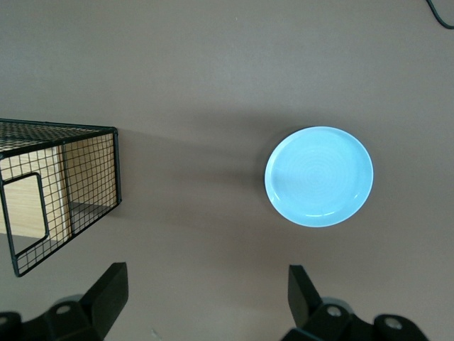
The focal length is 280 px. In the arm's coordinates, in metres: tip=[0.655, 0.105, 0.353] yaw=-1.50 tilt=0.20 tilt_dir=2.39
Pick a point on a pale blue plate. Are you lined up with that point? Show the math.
Pale blue plate: pixel (319, 172)
Going straight down, the gripper lands at: (248, 156)
Gap right in the picture ≈ 0.128 m
Gap up in the picture ≈ -0.027 m
Picture right, in the arm's axes = (cos(yaw), sin(yaw)) = (cos(-1.50), sin(-1.50)) = (0.071, -0.997)
Picture up, in the arm's axes = (-sin(yaw), cos(yaw)) = (0.997, 0.071)
Move = gap right · picture right + gap up · picture up = 0.128 · (0.071, -0.997) + (-0.027) · (0.997, 0.071) = (-0.018, -0.130) m
Target = tip + move = (0.655, 0.105) + (-0.018, -0.130) = (0.637, -0.025) m
Distance to move = √((-0.018)² + (-0.130)²) = 0.131 m
Lined up (within 0.02 m)? 0.131 ≥ 0.02, so no
